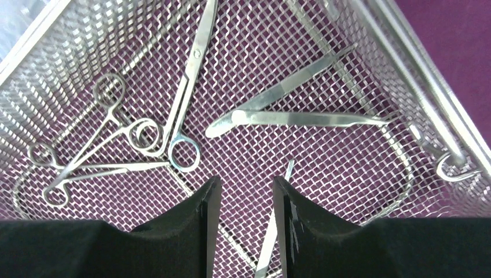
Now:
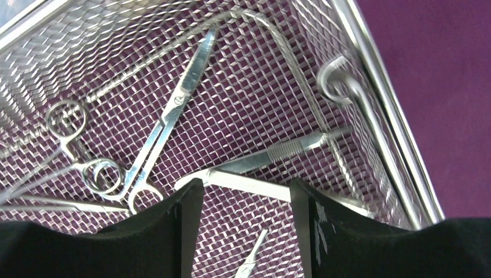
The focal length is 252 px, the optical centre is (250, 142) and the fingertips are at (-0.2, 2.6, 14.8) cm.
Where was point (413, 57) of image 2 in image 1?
out of view
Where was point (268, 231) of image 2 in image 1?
[296, 161]
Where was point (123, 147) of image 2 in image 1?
[157, 107]
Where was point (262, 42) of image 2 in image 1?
out of view
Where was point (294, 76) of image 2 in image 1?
[292, 9]
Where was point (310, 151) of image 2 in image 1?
[319, 76]
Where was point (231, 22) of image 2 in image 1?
out of view
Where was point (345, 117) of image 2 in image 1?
[346, 38]
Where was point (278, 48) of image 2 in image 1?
out of view
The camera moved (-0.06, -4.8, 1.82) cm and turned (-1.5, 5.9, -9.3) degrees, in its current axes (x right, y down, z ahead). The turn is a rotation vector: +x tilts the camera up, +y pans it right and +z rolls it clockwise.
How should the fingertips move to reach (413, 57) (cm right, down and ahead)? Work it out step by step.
Match in image 1: out of view, so can't triangulate
Depth ≈ 14.4 cm
Right of the camera ≈ 9.5 cm
Down from the camera ≈ -5.0 cm
From the fingertips = (right, down, depth) − fingertips = (9.5, -5.0, 14.4) − (-0.2, 2.6, 14.8) = (9.7, -7.6, -0.4) cm
Between the fingers? no
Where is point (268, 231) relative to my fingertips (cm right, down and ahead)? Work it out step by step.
Match in image 1: (296, 161)
Lens distortion: small
Corrected for the turn = (296, 161) rotated by (1.5, -5.9, 9.3) degrees = (267, 159)
Shift in y = 159 − 231 = -72 px
Pixels from centre = 159 − 142 = 17 px
Depth = (focal length × move down − pixels from centre × move ahead) ÷ shift = (252 × (-4.8) − 17 × 1.82) ÷ (-72) = (-1209.6 − 30.94) ÷ (-72) = -1240.54 ÷ (-72) = 17.2 cm
Right of the camera = (x − centre x) × depth ÷ focal length = (268 − 250) × 17.2 ÷ 252 = 1.2 cm
Down from the camera = (y − centre y) × depth ÷ focal length = (231 − 142) × 17.2 ÷ 252 = 6.1 cm
From the fingertips = (right, down, depth) − fingertips = (1.2, 6.1, 17.2) − (-0.2, 2.6, 14.8) = (1.4, 3.5, 2.4) cm
Between the fingers? no
